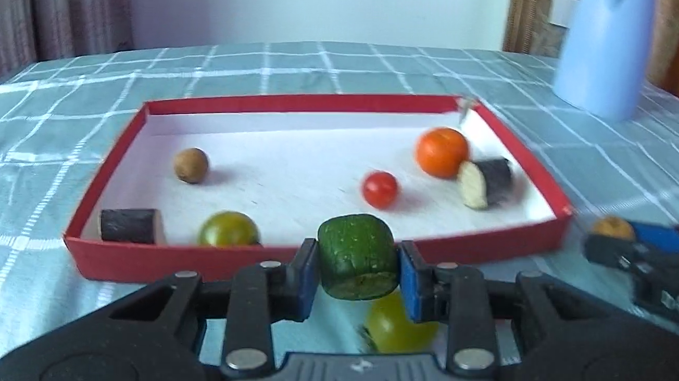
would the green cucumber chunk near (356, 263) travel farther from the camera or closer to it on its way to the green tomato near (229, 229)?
Farther
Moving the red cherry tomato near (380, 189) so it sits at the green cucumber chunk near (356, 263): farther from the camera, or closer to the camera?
Closer
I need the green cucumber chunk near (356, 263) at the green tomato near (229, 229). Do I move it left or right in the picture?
Left
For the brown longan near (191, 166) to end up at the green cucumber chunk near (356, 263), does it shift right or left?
Right
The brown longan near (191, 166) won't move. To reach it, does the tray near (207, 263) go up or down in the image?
Up
